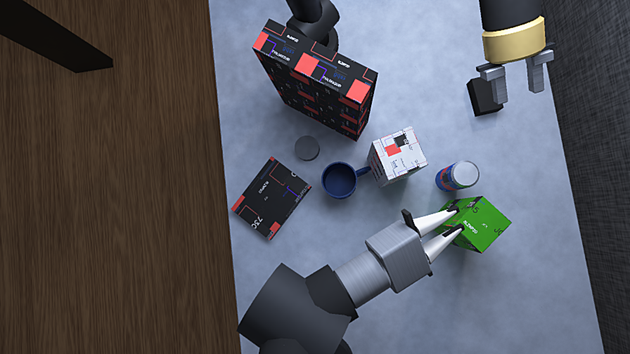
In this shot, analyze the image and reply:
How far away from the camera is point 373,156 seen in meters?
0.710

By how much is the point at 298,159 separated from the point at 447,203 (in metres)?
0.352

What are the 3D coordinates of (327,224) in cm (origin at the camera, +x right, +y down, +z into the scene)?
(2.8, 11.0, 83.1)

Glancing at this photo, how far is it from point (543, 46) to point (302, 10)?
16.94 inches

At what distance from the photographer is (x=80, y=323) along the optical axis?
1.777 metres

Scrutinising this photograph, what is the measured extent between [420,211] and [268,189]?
1.140 feet

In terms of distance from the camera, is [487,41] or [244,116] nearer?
[487,41]

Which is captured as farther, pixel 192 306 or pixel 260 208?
pixel 192 306

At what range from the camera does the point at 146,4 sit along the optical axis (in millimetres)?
1919

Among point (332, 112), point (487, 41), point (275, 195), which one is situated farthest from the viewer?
point (275, 195)

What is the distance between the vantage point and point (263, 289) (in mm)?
417

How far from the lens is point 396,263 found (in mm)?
446

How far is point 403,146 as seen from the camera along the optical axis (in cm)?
63.0

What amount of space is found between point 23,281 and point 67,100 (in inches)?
37.48

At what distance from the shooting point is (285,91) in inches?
29.11

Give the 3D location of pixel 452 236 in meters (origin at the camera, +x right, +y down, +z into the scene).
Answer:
(0.186, 0.080, 0.486)

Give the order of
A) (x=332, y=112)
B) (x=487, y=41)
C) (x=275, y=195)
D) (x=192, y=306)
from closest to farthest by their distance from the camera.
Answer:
(x=487, y=41), (x=332, y=112), (x=275, y=195), (x=192, y=306)

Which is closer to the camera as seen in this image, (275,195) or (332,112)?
(332,112)

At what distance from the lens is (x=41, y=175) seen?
187.6cm

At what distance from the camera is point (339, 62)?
55.8 cm

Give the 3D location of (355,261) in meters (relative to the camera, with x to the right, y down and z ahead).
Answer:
(0.051, 0.108, 0.458)

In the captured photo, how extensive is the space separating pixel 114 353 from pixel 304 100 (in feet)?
5.661

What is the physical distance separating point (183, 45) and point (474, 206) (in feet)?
5.743
